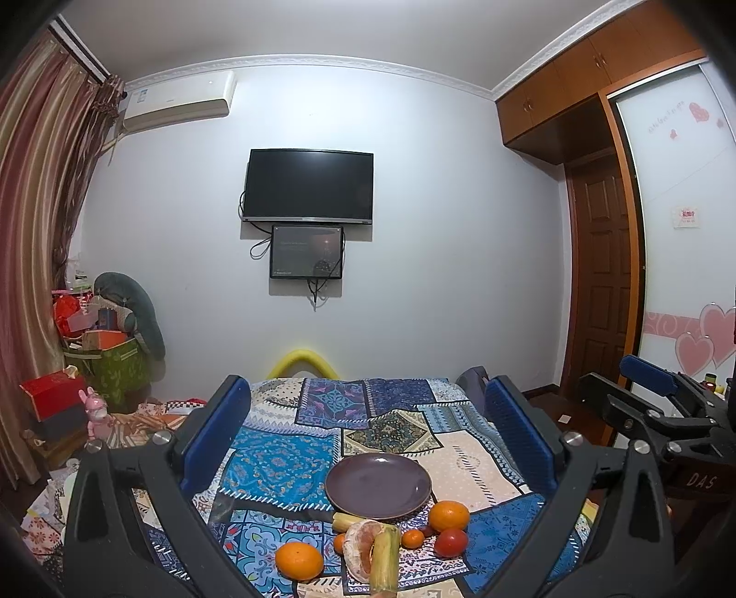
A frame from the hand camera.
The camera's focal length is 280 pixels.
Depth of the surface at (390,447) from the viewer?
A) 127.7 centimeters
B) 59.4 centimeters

B

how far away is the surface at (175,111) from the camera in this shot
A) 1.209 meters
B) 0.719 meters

A

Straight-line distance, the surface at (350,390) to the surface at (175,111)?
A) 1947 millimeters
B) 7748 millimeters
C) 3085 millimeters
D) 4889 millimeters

A

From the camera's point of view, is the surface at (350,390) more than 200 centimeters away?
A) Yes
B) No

B

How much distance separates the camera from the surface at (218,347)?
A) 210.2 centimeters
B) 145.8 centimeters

B

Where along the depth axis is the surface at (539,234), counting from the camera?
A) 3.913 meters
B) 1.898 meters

B

